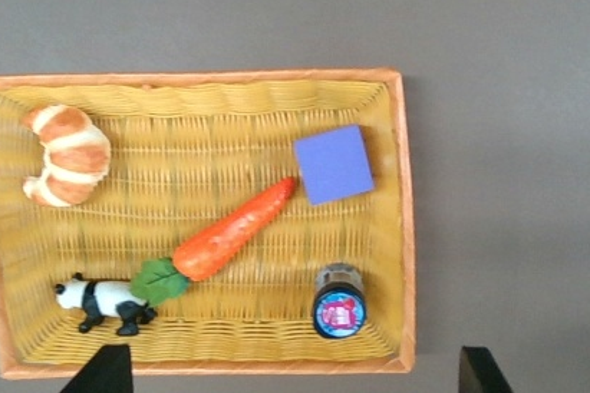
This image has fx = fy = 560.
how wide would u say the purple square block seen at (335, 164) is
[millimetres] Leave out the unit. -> 63
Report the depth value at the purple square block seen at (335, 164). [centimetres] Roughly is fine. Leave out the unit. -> 50
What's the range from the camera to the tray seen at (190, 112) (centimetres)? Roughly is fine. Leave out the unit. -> 54
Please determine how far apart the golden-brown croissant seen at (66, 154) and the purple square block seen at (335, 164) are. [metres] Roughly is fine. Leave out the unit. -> 0.25
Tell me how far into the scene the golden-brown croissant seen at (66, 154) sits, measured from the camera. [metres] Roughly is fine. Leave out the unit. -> 0.51
